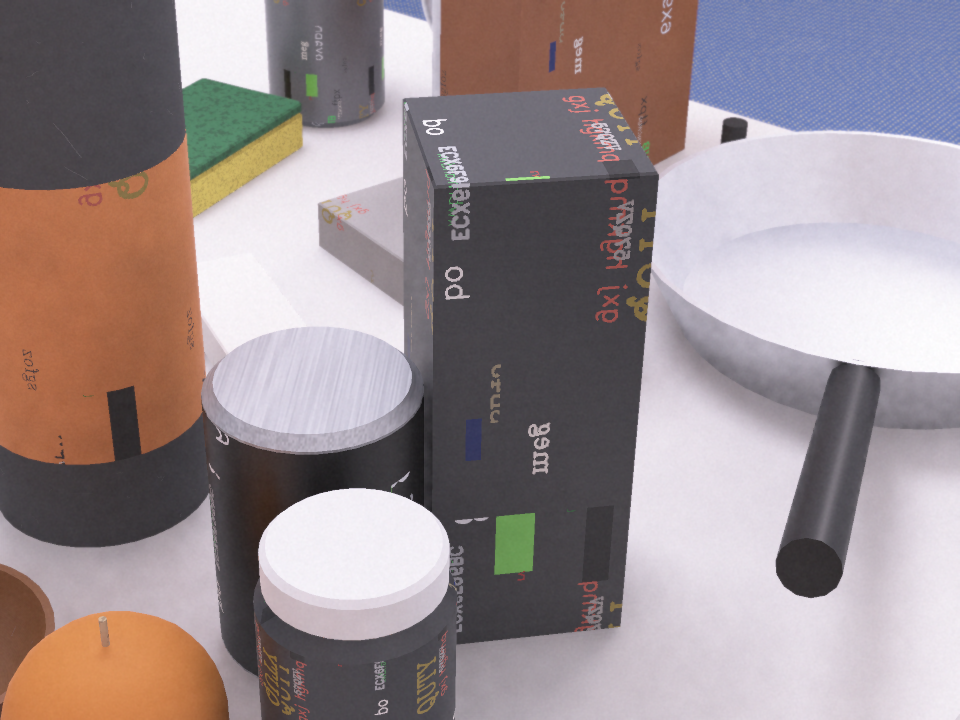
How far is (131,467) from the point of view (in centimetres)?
63.0

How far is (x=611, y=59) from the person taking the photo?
0.872 m

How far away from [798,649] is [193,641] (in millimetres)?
223

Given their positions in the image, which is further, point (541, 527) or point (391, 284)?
point (391, 284)

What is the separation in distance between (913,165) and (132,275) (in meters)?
0.461

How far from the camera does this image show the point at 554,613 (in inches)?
23.64

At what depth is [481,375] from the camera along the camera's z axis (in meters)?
0.539

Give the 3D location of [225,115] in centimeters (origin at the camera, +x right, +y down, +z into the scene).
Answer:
(-14.2, -13.7, 92.3)

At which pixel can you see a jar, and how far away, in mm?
(356, 611), 458 mm

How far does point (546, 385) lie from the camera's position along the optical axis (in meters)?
0.546

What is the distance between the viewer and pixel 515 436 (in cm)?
55.5

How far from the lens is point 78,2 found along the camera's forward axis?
1.743 feet

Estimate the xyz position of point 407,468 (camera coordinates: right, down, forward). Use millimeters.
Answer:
(-24, 36, 546)

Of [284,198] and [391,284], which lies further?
[284,198]

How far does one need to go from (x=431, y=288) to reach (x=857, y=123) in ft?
7.099

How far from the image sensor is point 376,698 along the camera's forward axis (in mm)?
474

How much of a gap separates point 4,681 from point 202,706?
10.6 cm

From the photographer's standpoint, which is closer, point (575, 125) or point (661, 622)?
point (575, 125)
